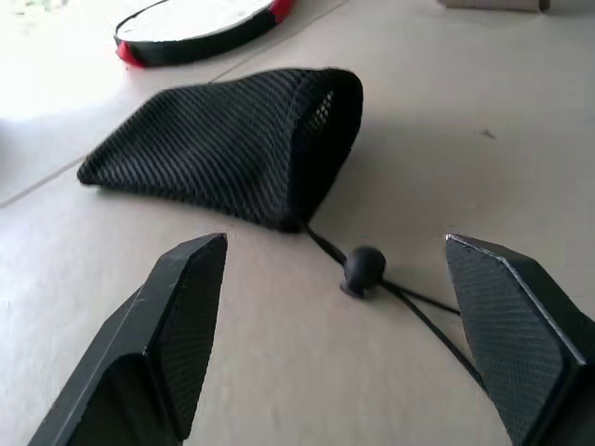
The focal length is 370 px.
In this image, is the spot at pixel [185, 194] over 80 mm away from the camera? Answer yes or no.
Yes
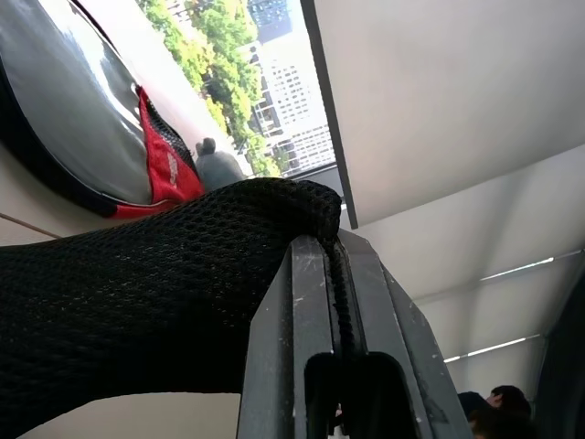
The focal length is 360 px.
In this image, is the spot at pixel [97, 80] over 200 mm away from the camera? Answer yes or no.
Yes
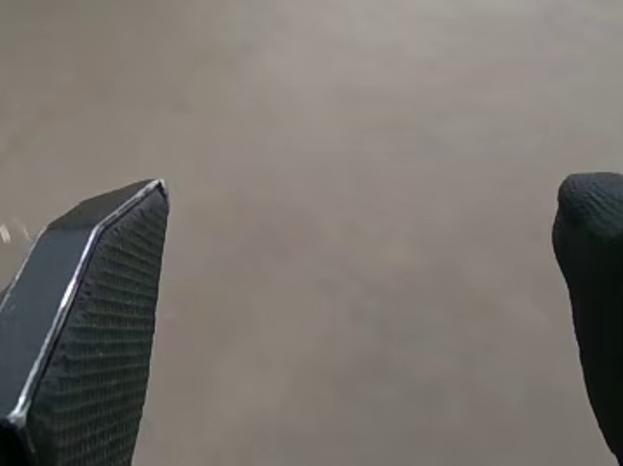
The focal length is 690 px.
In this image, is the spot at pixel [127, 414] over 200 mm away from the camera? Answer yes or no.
No
